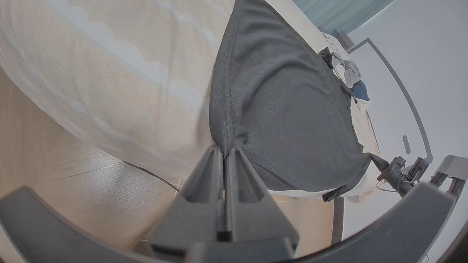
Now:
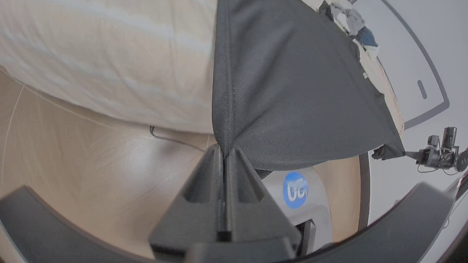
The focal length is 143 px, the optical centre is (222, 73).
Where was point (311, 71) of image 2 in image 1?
[313, 136]
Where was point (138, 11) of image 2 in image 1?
[127, 37]
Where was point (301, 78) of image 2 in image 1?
[303, 145]
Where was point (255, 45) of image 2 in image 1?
[263, 106]
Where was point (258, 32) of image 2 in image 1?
[267, 89]
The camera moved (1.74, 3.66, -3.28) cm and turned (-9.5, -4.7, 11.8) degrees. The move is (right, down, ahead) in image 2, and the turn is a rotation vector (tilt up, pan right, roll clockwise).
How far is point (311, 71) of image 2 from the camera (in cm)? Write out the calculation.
Same point in image 1: (313, 136)
Lens distortion: too large to triangulate
Depth ~ 21.6 cm
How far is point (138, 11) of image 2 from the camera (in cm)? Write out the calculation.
Same point in image 1: (127, 37)
Lens distortion: too large to triangulate
Depth ~ 13.2 cm
